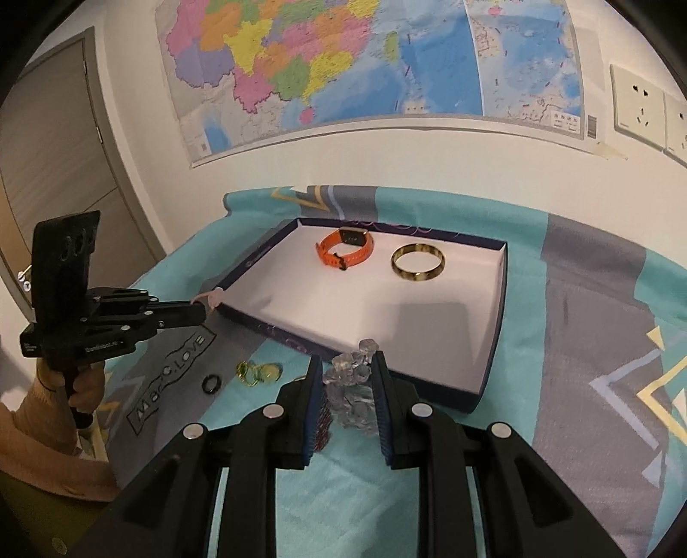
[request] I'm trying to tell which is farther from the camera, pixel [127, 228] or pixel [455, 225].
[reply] pixel [127, 228]
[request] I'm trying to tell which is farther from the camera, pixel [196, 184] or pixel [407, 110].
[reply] pixel [196, 184]
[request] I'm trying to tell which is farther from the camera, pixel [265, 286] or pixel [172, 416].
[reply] pixel [265, 286]
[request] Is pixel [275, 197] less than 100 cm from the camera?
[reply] yep
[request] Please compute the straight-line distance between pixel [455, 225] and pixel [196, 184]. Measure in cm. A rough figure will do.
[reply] 77 cm
